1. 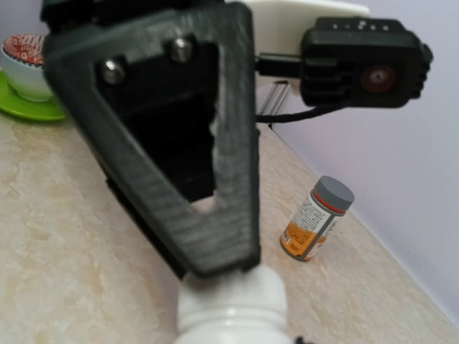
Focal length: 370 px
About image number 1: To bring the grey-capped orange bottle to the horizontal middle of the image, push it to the left.
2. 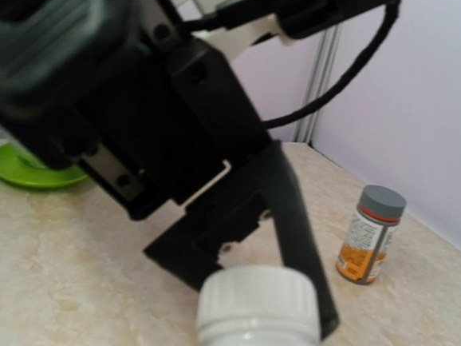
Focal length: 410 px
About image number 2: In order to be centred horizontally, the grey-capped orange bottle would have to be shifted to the left.
